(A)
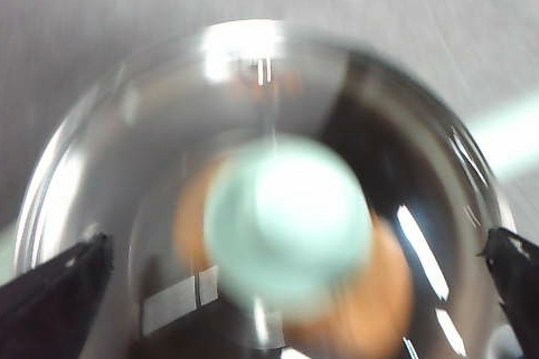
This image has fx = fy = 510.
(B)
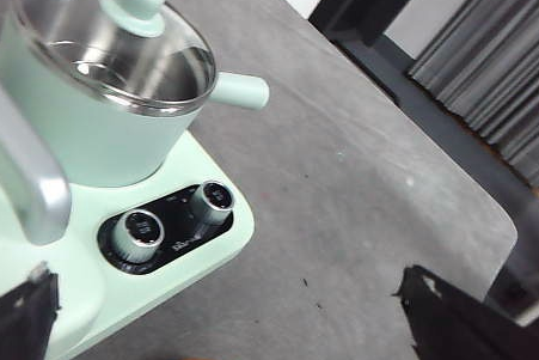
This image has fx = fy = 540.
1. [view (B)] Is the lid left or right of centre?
left
